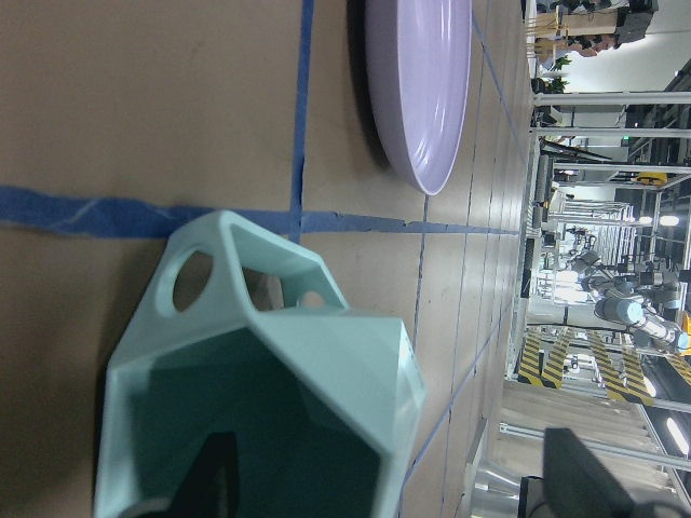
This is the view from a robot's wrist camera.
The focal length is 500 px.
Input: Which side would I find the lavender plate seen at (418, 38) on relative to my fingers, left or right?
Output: Going by the photo, right.
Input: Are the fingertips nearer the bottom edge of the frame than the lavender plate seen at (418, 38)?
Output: Yes.
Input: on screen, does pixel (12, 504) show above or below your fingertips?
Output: Pixel (12, 504) appears below the fingertips in the picture.
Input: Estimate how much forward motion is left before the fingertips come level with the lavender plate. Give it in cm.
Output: The lavender plate is 22.8 centimeters ahead.
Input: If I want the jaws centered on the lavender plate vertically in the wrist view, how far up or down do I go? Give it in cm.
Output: A correction of 19.5 centimeters up.
